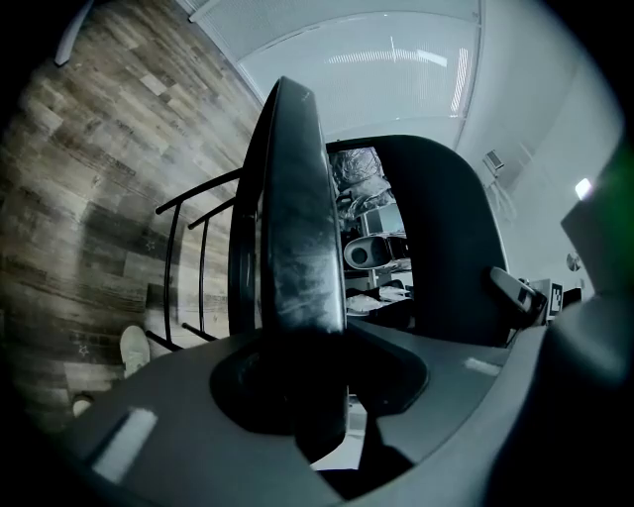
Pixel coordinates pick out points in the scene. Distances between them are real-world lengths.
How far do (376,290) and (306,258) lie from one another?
146.5 cm

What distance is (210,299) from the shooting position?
1.946 ft

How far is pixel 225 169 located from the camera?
0.744 m

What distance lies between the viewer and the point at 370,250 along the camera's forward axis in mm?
1368

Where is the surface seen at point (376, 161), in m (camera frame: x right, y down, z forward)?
(0.708, -1.008, 1.475)

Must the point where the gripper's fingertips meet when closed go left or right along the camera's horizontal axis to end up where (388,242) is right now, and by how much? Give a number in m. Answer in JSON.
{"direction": "right", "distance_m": 0.680}

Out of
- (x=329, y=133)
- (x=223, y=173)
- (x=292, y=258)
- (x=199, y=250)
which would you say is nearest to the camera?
(x=292, y=258)

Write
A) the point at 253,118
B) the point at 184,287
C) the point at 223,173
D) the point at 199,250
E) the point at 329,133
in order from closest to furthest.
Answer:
the point at 184,287 → the point at 199,250 → the point at 223,173 → the point at 253,118 → the point at 329,133

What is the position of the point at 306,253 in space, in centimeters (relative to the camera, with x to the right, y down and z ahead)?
(-0.4, 0.2, 7.5)

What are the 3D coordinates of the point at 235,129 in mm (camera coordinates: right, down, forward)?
(-562, -862, 807)

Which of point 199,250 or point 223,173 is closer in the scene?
point 199,250

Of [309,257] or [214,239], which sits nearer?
[309,257]

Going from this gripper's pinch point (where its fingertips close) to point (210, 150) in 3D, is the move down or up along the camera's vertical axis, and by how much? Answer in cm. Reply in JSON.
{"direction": "up", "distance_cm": 61.7}

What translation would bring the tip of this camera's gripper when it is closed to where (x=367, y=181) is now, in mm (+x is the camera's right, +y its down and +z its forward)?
(567, -810, 1392)

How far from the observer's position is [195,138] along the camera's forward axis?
0.541 m

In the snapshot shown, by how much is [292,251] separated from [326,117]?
192.1 cm

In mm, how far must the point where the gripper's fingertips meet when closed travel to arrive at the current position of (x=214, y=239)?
758

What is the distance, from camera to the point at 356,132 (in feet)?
4.818

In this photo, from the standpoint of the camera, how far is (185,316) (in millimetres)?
467

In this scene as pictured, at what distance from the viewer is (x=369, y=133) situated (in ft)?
4.812

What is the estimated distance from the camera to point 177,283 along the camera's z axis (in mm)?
465

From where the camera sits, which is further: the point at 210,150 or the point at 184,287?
the point at 210,150

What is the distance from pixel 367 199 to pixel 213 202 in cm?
133.2

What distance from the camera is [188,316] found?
47.9cm

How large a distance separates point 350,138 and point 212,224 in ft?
5.934

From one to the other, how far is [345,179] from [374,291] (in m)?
1.252

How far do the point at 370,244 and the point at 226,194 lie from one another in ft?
4.028
